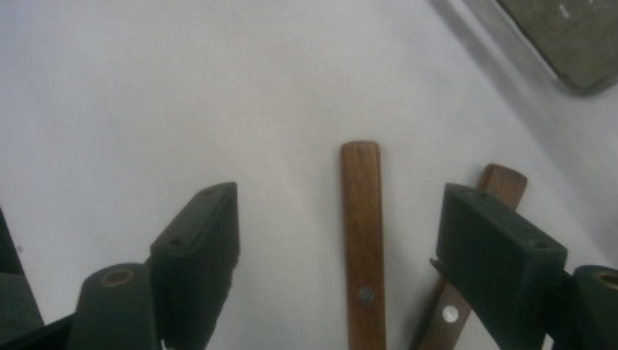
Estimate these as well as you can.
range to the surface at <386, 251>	0.148 m.
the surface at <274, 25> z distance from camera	0.173 m.
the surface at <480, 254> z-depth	0.081 m.
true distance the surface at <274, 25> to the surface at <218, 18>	0.029 m.
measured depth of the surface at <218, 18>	0.177 m.
